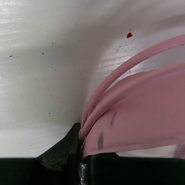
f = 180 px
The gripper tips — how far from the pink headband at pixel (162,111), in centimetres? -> Approximately 7.9 centimetres.
